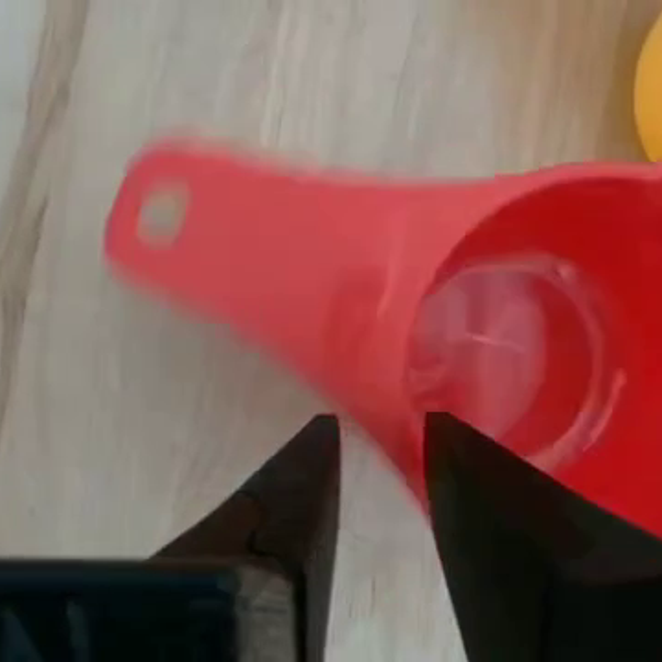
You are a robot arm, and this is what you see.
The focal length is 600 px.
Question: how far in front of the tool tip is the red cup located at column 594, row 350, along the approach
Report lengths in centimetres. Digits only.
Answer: 3.6

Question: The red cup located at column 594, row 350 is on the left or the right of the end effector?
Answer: right

